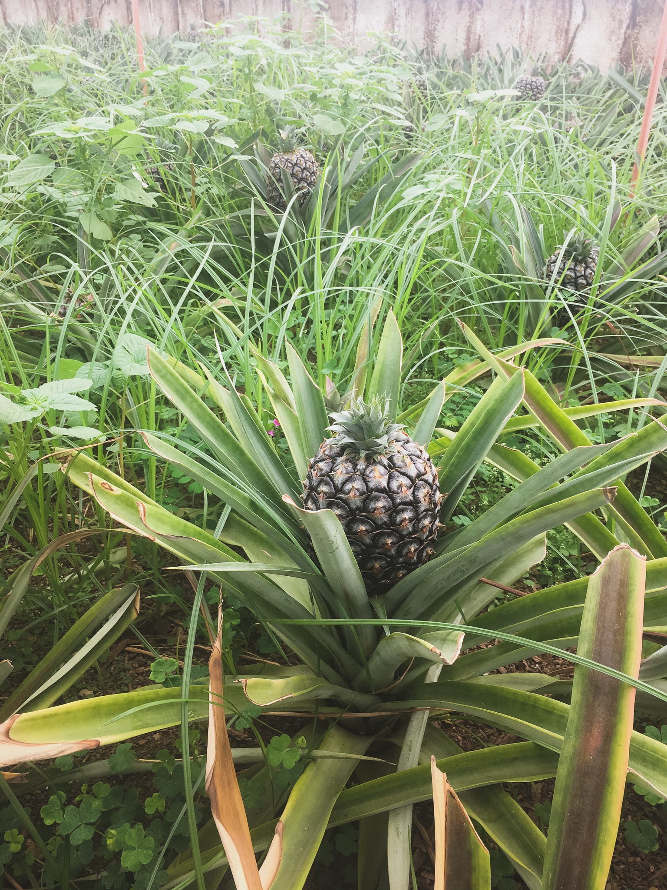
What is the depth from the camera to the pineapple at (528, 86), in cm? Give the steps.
Edges: (514, 85), (546, 85)
Real size across the line of sight ≈ 24.3 cm
Size in the image = 546 - 514 = 32 px
Focal length ≈ 550 px
Distance = focal length * real size / size in the image = 550 * 24.3 / 32 = 417.7 cm
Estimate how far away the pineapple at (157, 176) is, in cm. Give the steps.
Edges: (166, 164), (166, 193)
Real size across the line of sight ≈ 14.0 cm
Size in the image = 193 - 164 = 29 px
Distance = focal length * real size / size in the image = 550 * 14.0 / 29 = 265.5 cm
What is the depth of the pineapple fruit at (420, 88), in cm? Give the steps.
Edges: (422, 74), (423, 104)
Real size across the line of sight ≈ 22.2 cm
Size in the image = sqrt((423 - 422)^2 + (104 - 74)^2) = 30 px
Distance = focal length * real size / size in the image = 550 * 22.2 / 30 = 407.0 cm
